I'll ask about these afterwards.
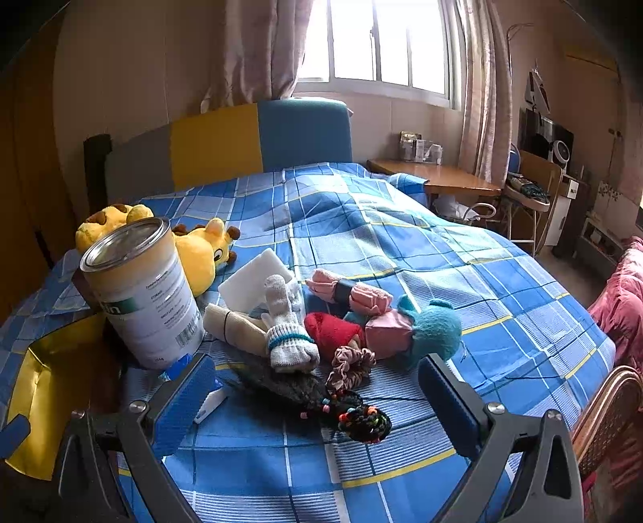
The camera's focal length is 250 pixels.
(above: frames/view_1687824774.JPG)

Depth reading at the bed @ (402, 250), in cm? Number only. 47.7
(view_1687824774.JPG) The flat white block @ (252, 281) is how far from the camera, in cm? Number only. 32.6
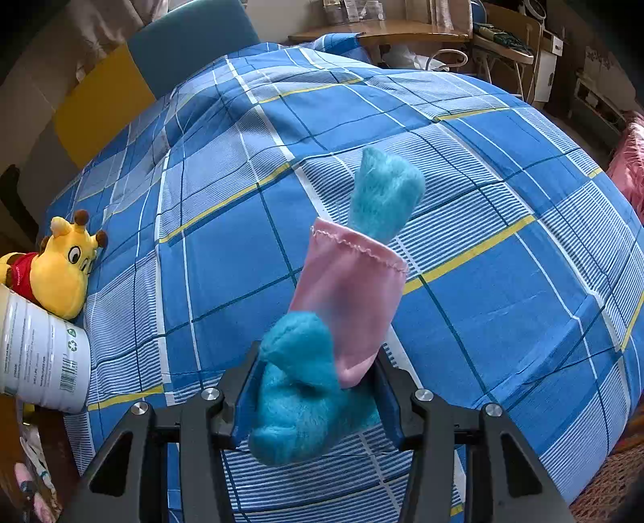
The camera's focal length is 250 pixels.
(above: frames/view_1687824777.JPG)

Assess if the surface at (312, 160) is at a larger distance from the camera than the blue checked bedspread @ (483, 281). yes
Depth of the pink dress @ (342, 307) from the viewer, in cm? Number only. 8.6
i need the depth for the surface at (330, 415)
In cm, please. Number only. 8.6
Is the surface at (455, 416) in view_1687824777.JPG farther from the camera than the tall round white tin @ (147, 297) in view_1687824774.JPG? no
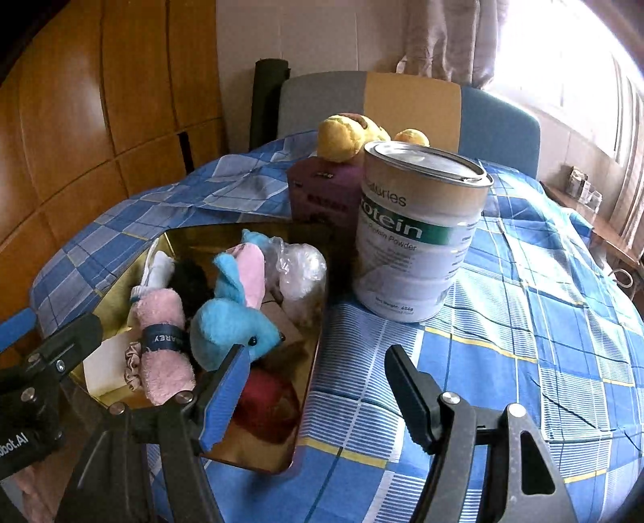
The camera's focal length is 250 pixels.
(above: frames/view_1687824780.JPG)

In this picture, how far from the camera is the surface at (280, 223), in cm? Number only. 31.4
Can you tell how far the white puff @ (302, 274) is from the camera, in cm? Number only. 22.0
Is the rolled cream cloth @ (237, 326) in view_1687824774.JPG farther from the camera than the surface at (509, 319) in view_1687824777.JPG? yes
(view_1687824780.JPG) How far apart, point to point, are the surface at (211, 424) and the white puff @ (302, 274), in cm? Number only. 16.4
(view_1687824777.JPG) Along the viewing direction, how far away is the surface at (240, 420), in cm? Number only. 7.0
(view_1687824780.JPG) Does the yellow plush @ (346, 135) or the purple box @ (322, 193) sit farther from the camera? purple box
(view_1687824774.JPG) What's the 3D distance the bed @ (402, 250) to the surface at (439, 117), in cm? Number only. 126.3
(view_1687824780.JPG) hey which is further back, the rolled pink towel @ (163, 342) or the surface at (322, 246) surface at (322, 246)
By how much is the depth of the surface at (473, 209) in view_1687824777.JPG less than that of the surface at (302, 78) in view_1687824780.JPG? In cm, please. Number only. 62.8
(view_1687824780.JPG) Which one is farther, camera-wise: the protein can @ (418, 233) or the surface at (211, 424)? protein can @ (418, 233)
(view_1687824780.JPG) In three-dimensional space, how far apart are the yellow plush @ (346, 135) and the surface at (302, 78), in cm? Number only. 90.7
